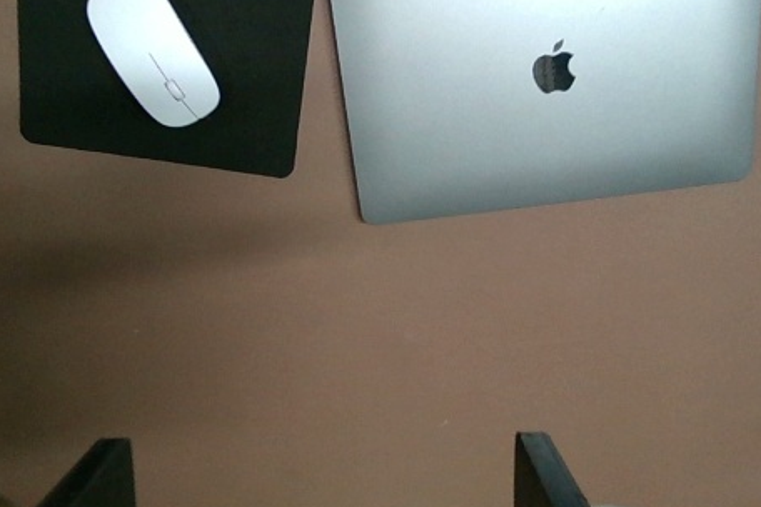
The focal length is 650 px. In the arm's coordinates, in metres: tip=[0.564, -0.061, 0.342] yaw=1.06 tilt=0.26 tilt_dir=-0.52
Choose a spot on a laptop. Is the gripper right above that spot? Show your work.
Laptop: pixel (551, 55)
Going straight down, the gripper lands at: (354, 134)
Gap right in the picture: about 0.143 m
Gap up in the picture: about 0.054 m
Picture right, in the arm's axes = (cos(yaw), sin(yaw)) = (cos(1.06), sin(1.06)) = (0.489, 0.872)
Picture up, in the arm's axes = (-sin(yaw), cos(yaw)) = (-0.872, 0.489)
Move = gap right * picture right + gap up * picture up = 0.143 * (0.489, 0.872) + 0.054 * (-0.872, 0.489) = (0.023, 0.151) m
Target = tip + move = (0.564, -0.061) + (0.023, 0.151) = (0.587, 0.090) m
Length of the move = sqrt(0.023^2 + 0.151^2) = 0.153 m
Lined up (within 0.02 m)? 0.153 >= 0.02, so no
